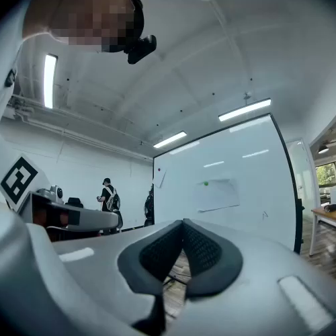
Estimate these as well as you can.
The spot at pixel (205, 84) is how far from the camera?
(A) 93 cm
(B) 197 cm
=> B
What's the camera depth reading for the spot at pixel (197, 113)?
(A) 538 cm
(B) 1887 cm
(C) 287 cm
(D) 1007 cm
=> C
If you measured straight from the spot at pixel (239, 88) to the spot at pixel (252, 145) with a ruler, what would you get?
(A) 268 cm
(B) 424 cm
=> A
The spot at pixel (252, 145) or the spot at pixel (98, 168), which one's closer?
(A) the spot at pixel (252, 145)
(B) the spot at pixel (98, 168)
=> A
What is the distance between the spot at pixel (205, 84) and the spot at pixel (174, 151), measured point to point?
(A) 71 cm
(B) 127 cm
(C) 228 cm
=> C
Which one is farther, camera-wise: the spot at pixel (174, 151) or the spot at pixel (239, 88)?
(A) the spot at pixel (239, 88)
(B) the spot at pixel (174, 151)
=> A
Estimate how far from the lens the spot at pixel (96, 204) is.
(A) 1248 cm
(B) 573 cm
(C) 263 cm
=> C
